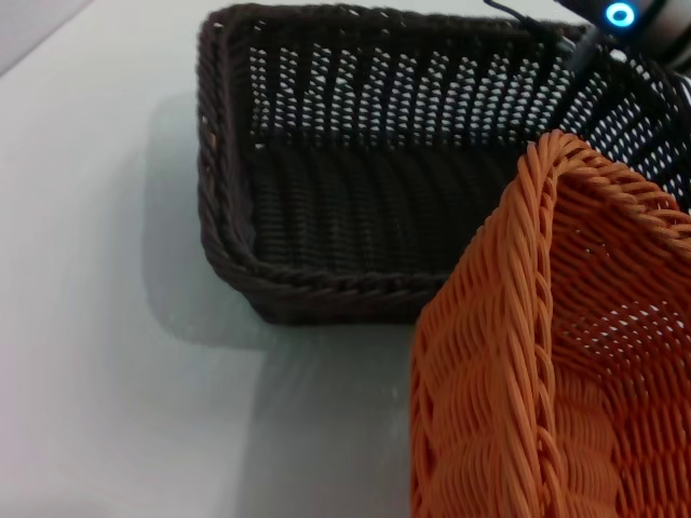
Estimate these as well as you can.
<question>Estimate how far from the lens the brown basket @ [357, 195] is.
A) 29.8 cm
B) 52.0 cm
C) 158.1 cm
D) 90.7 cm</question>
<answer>B) 52.0 cm</answer>
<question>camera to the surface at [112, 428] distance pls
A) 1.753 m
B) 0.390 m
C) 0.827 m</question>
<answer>B) 0.390 m</answer>
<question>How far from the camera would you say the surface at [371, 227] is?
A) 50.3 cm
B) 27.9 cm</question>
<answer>A) 50.3 cm</answer>
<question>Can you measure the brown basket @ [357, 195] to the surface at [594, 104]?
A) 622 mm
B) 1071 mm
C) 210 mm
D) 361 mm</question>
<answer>C) 210 mm</answer>
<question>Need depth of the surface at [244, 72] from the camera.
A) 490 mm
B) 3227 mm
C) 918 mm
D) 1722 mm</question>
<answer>A) 490 mm</answer>
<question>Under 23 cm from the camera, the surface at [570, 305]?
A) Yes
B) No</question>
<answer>B) No</answer>
